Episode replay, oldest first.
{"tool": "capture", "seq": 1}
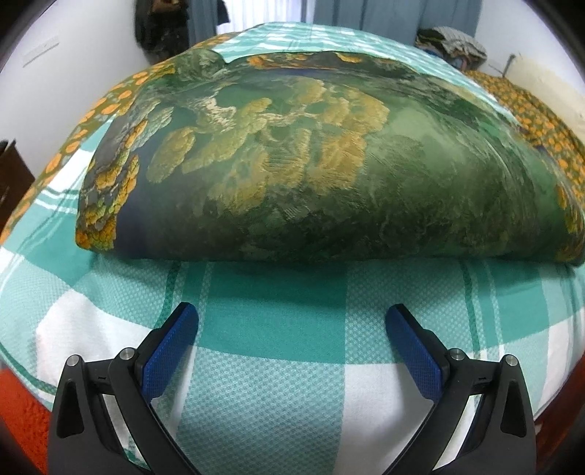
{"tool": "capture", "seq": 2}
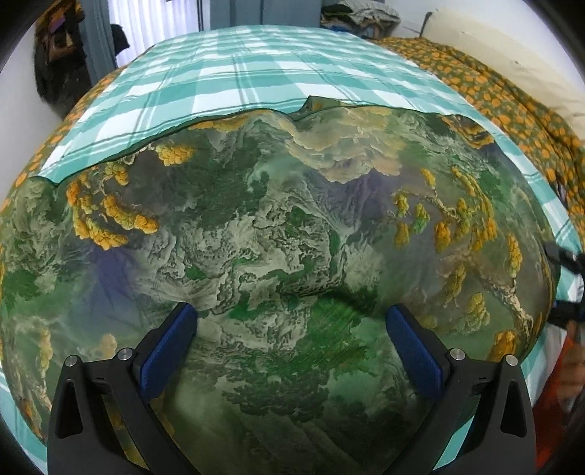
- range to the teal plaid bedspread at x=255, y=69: 0.38 m
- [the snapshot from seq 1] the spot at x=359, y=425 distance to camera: 0.09 m
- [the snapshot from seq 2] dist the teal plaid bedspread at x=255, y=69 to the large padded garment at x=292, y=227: 0.45 m
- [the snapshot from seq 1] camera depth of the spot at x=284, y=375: 0.10 m
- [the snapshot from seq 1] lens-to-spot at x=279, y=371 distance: 0.10 m
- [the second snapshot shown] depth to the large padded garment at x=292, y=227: 0.13 m
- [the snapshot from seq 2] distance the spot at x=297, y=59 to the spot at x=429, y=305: 0.62 m
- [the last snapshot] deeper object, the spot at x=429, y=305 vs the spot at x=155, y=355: the spot at x=429, y=305
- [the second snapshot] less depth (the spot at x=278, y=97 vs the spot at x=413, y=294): the spot at x=413, y=294
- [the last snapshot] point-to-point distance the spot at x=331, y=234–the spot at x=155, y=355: 0.11 m
